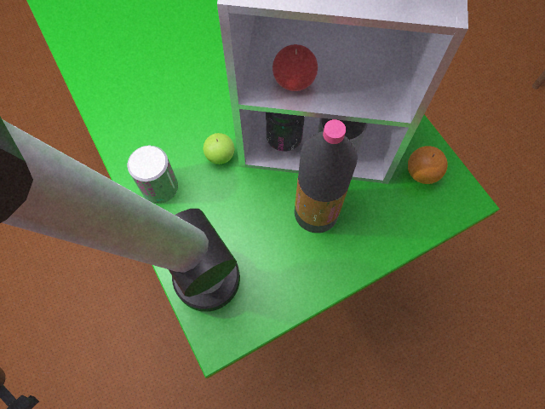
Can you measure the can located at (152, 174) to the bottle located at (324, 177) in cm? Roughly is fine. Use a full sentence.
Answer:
The actual distance between the can located at (152, 174) and the bottle located at (324, 177) is close to 33cm.
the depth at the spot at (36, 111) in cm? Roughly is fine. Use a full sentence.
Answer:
The depth of the spot at (36, 111) is 194cm.
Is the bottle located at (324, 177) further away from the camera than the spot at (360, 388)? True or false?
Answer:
false
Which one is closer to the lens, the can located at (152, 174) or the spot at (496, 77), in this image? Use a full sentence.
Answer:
Looking at the can located at (152, 174) and the spot at (496, 77), the camera sits closer to the can located at (152, 174).
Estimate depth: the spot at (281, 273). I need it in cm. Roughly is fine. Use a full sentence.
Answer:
From the viewpoint of this photo, the spot at (281, 273) is 91cm away.
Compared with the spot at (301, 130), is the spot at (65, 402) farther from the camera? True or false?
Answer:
true
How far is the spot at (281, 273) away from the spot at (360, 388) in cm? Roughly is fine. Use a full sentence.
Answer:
The 3D distance between the spot at (281, 273) and the spot at (360, 388) comes to 82cm.
